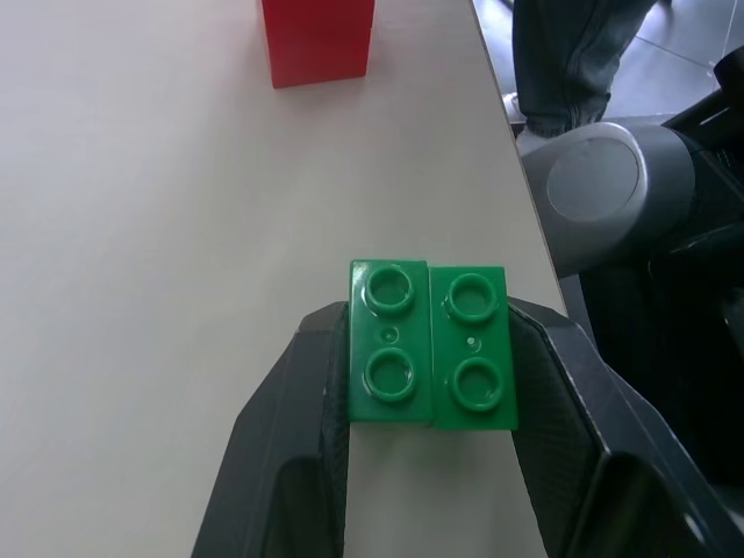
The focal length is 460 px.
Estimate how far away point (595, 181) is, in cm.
28.1
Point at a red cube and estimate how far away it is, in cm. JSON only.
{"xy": [319, 40], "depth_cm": 13.7}
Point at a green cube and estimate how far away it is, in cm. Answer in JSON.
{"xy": [388, 302], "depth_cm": 9.1}
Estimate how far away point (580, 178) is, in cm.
28.7
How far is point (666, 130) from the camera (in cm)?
28.6
